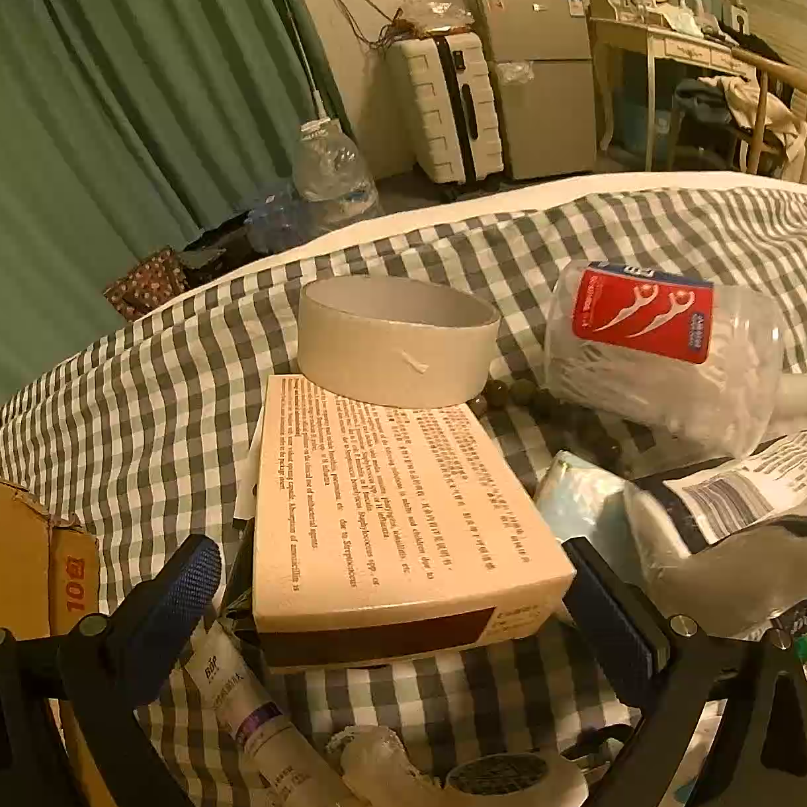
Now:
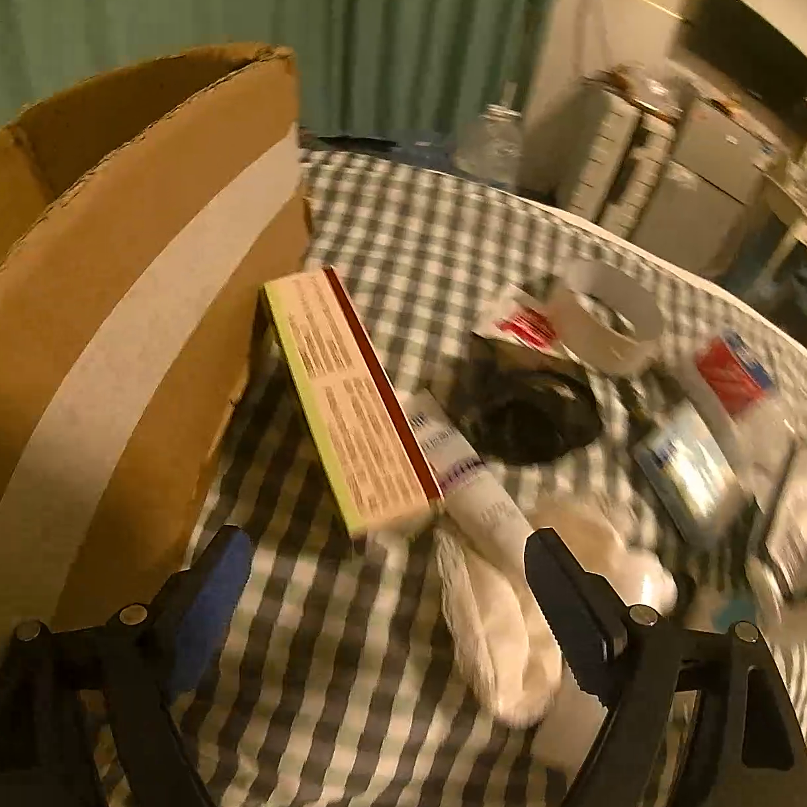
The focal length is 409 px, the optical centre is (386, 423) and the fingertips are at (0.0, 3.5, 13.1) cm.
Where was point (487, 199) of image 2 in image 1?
[200, 317]
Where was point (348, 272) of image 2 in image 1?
[119, 506]
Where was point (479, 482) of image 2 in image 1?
[266, 745]
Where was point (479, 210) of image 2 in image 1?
[201, 336]
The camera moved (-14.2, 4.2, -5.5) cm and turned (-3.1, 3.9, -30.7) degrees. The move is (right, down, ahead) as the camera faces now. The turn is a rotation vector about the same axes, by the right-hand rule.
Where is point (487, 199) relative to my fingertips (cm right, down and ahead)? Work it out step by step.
Match in image 1: (200, 317)
Lens distortion: too large to triangulate
Estimated depth ≈ 25.8 cm
Right of the camera ≈ 7.3 cm
Down from the camera ≈ -16.2 cm
From the fingertips = (right, down, depth) − fingertips = (7.3, -16.2, 25.8) − (0.0, 3.5, 13.1) = (7.3, -19.7, 12.7) cm
Would closing now pinch that exact spot? no
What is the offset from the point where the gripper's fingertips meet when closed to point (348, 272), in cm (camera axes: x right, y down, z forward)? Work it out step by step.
Match in image 1: (119, 506)
Lens distortion: too large to triangulate
Estimated depth ≈ 23.8 cm
Right of the camera ≈ -2.3 cm
Down from the camera ≈ -9.2 cm
From the fingertips = (right, down, depth) − fingertips = (-2.3, -9.2, 23.8) − (0.0, 3.5, 13.1) = (-2.3, -12.7, 10.7) cm
Would closing now pinch that exact spot? no
